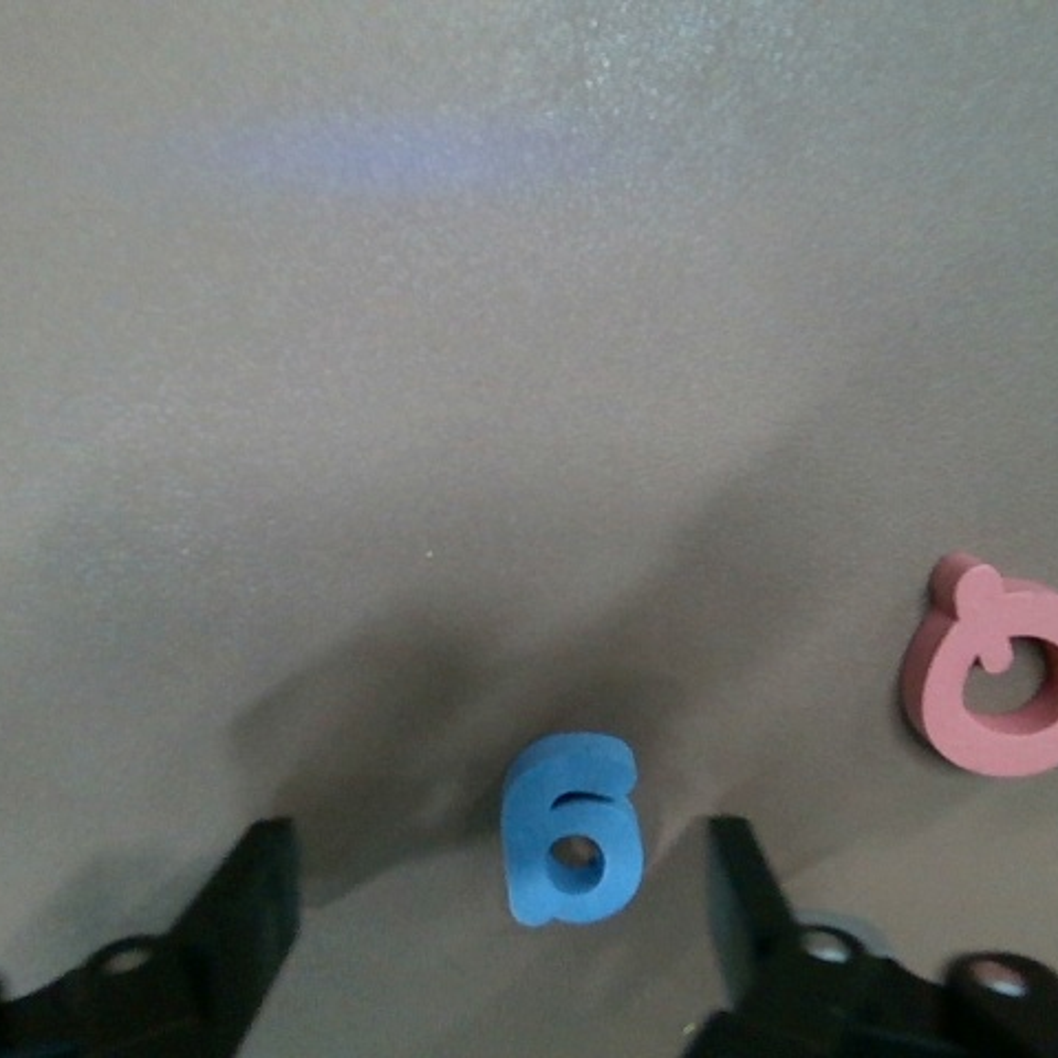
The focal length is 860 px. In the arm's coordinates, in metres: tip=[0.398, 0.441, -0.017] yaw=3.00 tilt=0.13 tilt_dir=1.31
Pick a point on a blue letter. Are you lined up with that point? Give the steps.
Blue letter: pixel (574, 827)
Where the gripper would land: (501, 843)
Offset right in the image ≈ 0.014 m
Offset up in the image ≈ 0.014 m
Image right, in the arm's axes = (cos(yaw), sin(yaw)) = (cos(3.00), sin(3.00)) = (-0.990, 0.141)
Image up, in the arm's axes = (-sin(yaw), cos(yaw)) = (-0.141, -0.990)
Move = offset right × image right + offset up × image up = 0.014 × (-0.990, 0.141) + 0.014 × (-0.141, -0.990) = (-0.016, -0.012) m
Target = tip + move = (0.398, 0.441) + (-0.016, -0.012) = (0.382, 0.429) m
Distance to move = √((-0.016)² + (-0.012)²) = 0.02000 m
Lined up (within 0.02 m)? 0.02000 ≥ 0.02, so no
